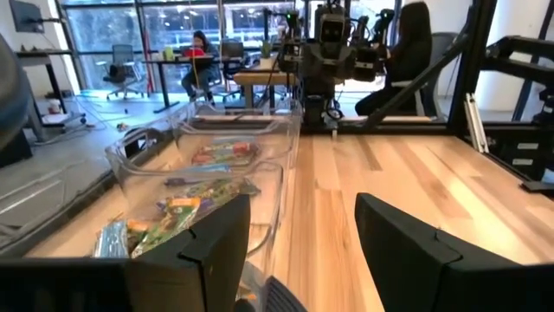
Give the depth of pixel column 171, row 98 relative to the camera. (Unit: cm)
427.6 cm
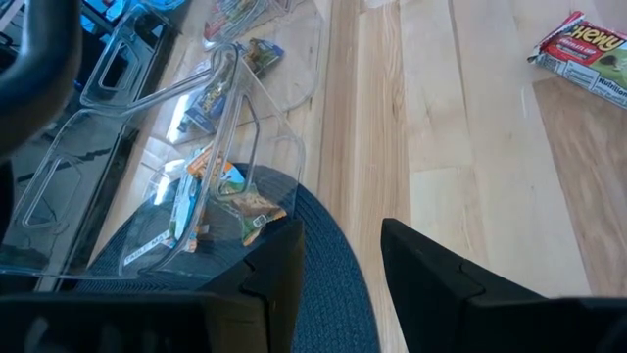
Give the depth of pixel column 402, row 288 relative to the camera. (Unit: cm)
8.6 cm
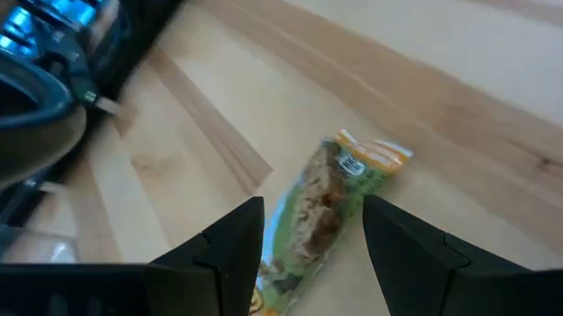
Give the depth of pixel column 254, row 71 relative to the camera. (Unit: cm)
21.3 cm
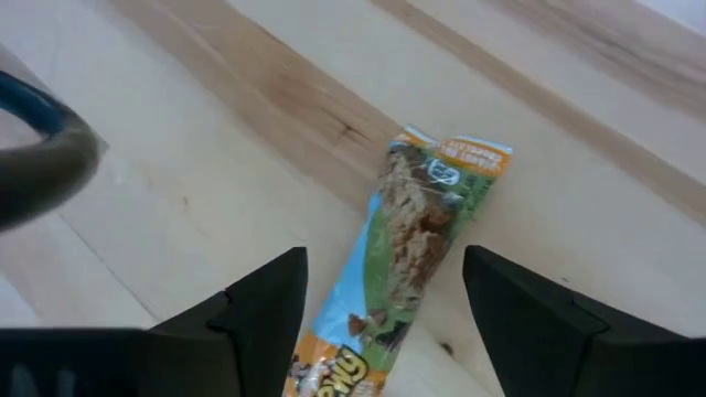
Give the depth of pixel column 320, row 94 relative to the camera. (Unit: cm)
15.4 cm
